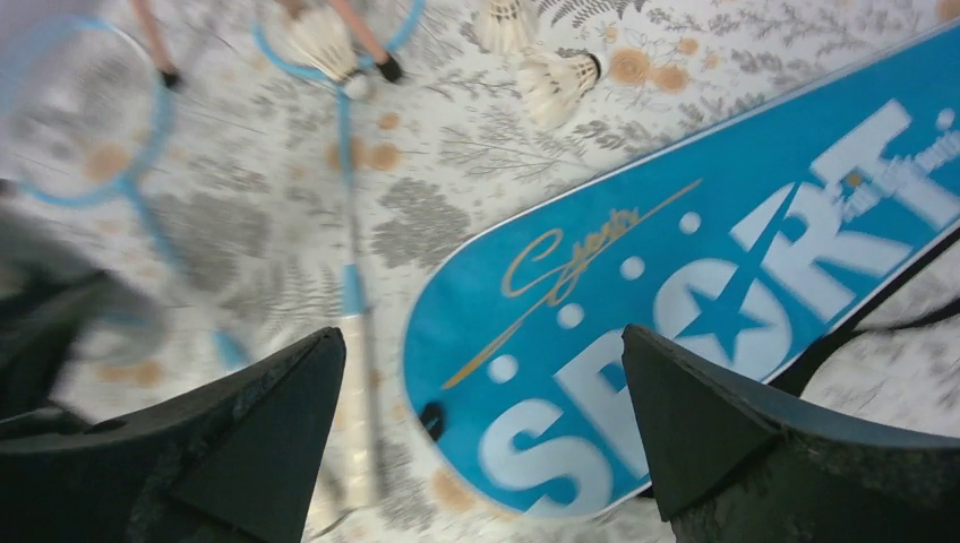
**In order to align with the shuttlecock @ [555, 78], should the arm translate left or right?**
Right

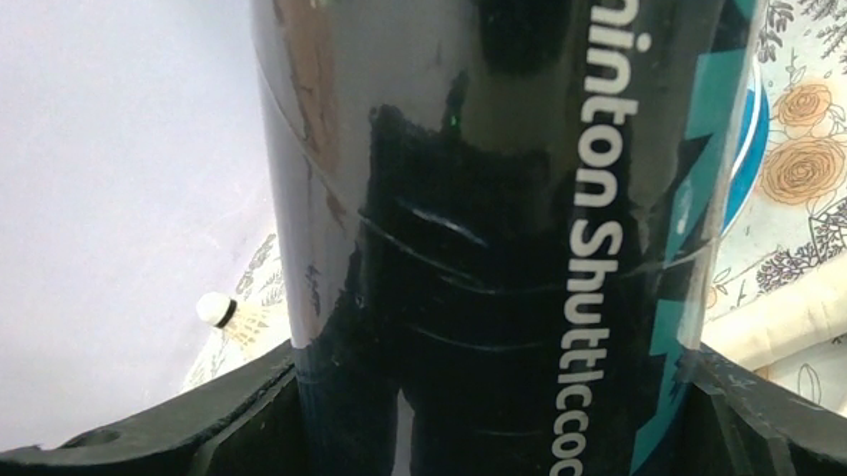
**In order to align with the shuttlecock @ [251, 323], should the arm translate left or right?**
Left

